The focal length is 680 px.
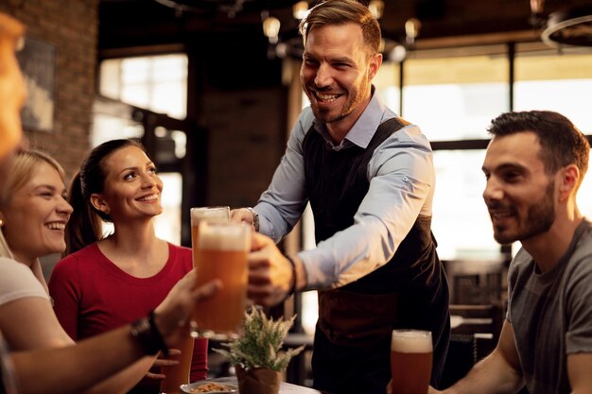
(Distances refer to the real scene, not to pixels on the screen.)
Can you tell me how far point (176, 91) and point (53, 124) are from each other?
8.67 feet

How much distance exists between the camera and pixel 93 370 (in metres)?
1.25

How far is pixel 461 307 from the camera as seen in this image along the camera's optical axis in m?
2.90

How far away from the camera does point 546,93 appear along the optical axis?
6691mm

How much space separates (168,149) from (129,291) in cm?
550

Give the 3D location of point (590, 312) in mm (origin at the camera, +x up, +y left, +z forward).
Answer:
(-247, -630, 1462)

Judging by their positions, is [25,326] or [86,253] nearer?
[25,326]

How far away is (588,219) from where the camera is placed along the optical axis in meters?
1.67

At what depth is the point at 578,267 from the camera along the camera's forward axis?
1540 mm

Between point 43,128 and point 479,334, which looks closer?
point 479,334

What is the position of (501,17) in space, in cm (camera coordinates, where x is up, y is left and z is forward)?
(177, -203, 673)

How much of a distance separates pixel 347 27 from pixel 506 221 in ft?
2.27

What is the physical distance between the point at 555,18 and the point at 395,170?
2.04 m

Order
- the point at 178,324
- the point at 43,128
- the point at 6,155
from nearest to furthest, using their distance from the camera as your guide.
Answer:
the point at 6,155, the point at 178,324, the point at 43,128

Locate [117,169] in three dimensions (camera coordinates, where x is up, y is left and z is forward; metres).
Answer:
(0.10, 0.66, 2.53)

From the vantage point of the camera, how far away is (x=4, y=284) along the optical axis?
4.71 ft

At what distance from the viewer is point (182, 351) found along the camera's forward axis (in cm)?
184

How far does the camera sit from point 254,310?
169 cm

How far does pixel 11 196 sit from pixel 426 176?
1199 millimetres

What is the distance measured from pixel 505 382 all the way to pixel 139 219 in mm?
1372

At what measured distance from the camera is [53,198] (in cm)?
212

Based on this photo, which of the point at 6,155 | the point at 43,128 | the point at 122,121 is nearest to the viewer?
the point at 6,155

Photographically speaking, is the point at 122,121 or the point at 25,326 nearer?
the point at 25,326
